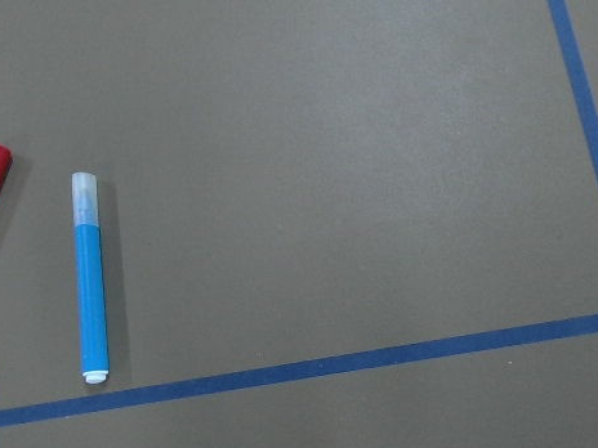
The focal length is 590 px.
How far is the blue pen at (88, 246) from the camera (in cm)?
37.5
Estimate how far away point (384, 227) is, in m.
0.357
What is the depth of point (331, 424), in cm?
33.8
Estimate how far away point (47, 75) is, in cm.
41.3
